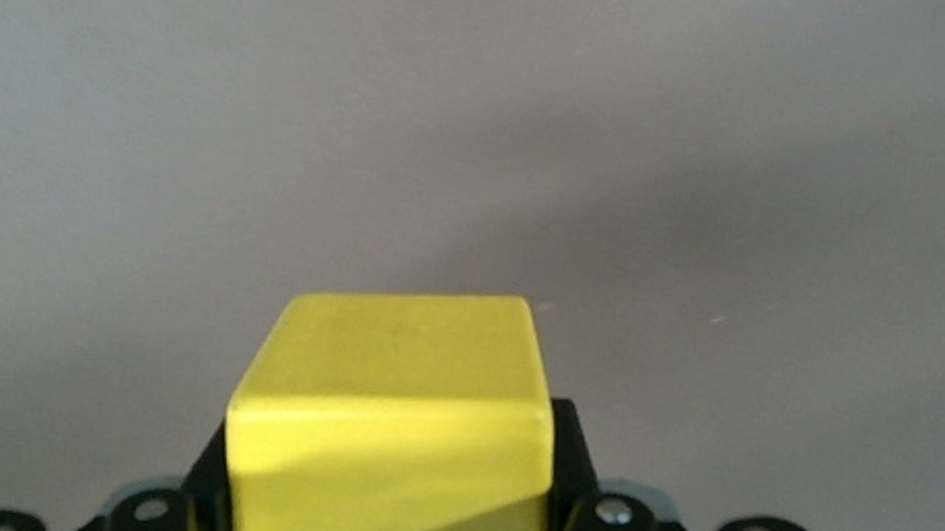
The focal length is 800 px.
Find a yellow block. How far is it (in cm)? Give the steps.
Pixel: (390, 418)
Endpoints: (229, 470), (550, 470)
Apparent size = 550 - 229 = 321 px
True size ~ 5.0 cm
Distance = focal length * true size / apparent size = 800 * 5.0 / 321 = 12.5 cm
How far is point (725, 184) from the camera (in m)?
0.41
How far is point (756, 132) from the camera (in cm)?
41.4
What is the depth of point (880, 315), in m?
0.43
